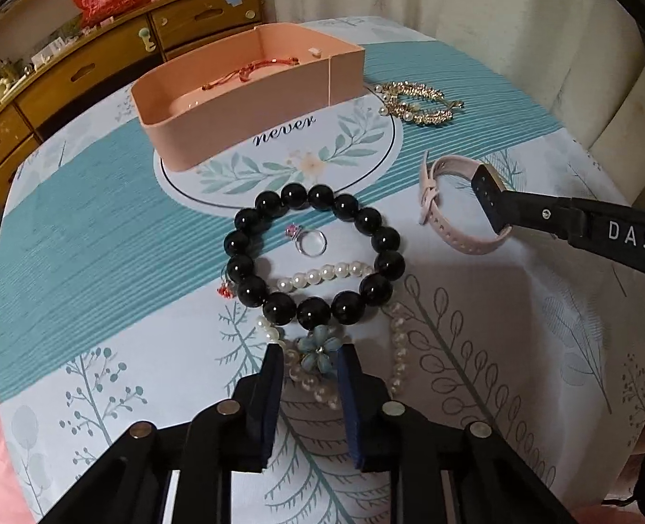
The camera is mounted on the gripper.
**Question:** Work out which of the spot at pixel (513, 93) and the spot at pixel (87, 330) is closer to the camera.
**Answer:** The spot at pixel (87, 330).

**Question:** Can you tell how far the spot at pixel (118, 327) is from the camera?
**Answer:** 13.5cm.

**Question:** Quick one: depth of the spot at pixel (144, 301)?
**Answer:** 14.3cm.

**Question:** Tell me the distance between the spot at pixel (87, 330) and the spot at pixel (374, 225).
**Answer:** 18.5cm.

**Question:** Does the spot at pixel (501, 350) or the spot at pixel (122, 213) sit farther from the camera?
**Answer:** The spot at pixel (122, 213).

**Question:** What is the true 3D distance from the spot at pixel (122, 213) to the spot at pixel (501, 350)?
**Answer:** 26.0cm.

